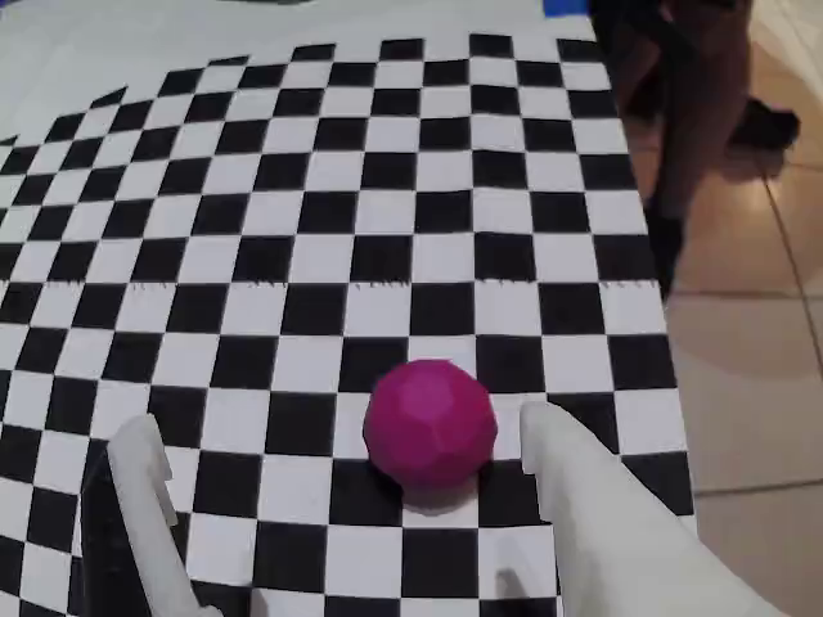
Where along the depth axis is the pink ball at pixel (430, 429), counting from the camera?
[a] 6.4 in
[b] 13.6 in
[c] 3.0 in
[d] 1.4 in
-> a
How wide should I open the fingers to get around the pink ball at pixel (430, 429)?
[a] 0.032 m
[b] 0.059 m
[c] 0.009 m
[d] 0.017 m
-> a
